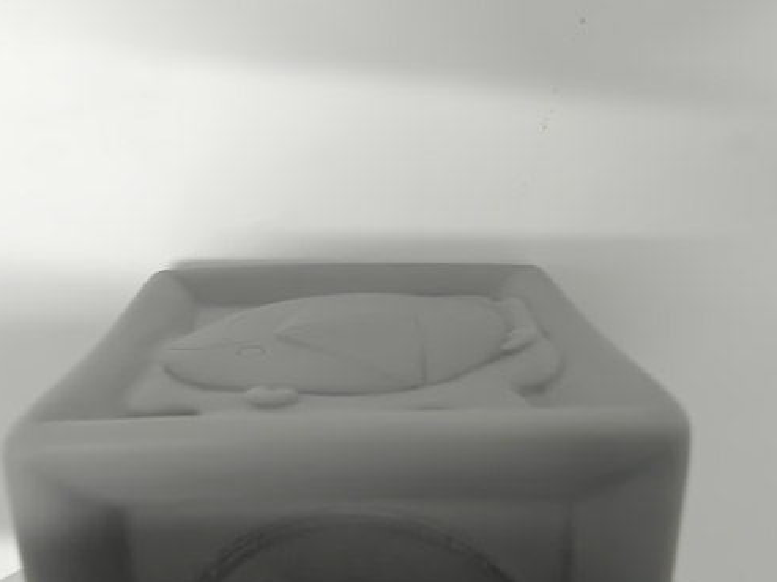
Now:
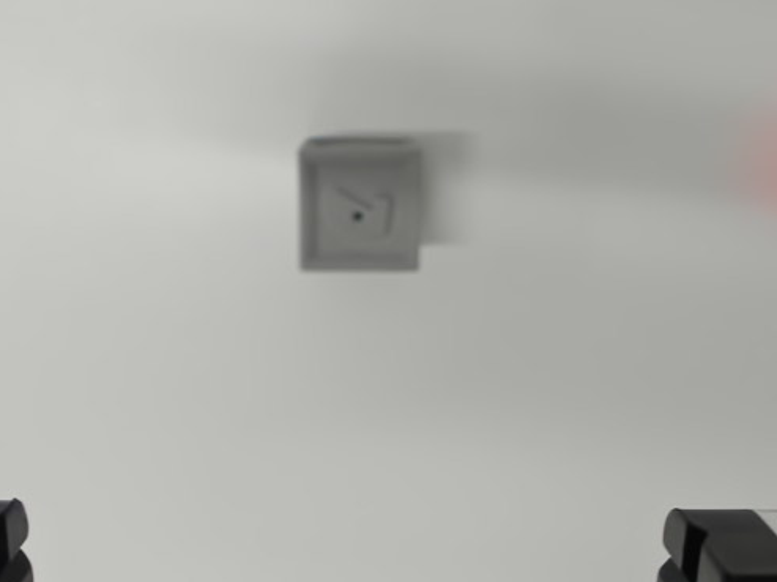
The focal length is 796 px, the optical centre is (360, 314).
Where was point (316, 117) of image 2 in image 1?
[200, 189]
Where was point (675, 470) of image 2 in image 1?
out of view
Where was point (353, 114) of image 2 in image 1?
[333, 177]
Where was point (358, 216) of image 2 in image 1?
out of view
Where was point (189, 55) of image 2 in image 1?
out of view
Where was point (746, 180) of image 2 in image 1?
out of view
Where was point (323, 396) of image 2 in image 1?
out of view
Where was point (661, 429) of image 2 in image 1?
out of view
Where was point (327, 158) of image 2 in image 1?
[178, 461]
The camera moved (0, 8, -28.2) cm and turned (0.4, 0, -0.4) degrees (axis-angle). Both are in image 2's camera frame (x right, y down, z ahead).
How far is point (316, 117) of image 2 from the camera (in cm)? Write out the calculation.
In image 1: (200, 189)
Lens distortion: small
Without the rotation = (200, 189) rotated by (-0.4, 0, 0.4) degrees = (201, 194)
Shift in x = 201 − 316 = -115 px
Pixels from centre = 201 − 360 = -159 px
Depth = (focal length × move right − pixels from centre × move ahead) / shift = (796 × 0 − (-159) × (-28.2)) / (-115) = (0 − 4483.8) / (-115) = -4483.8 / (-115) = 39.0 cm
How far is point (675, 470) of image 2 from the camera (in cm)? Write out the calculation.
In image 1: out of view, so can't triangulate
Depth by eye ≈ 44.4 cm
